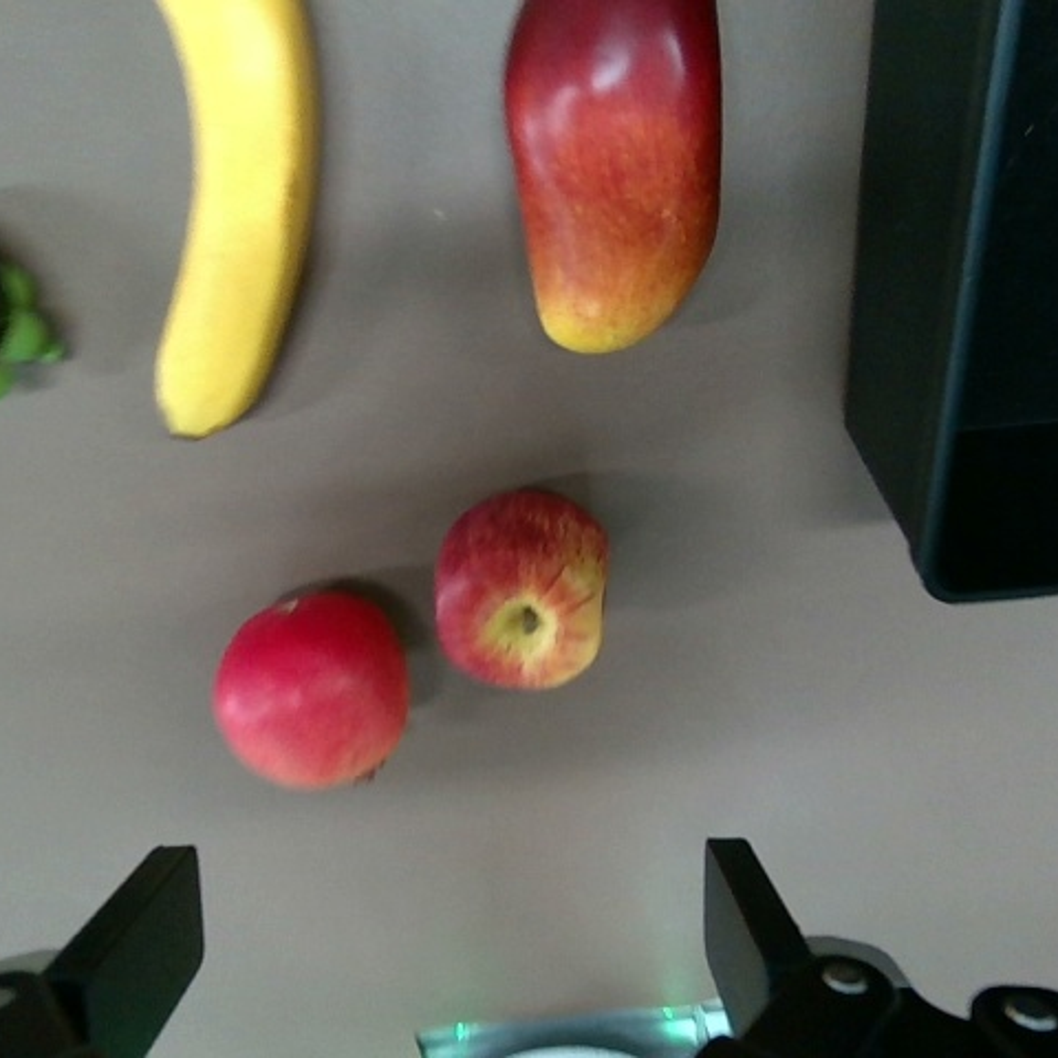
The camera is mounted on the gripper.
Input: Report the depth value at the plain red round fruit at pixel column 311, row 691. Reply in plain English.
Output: Estimated at 324 mm.
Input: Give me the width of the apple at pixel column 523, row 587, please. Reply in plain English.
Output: That'd be about 61 mm.
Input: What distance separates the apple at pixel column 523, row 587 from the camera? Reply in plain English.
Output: Its depth is about 298 mm.
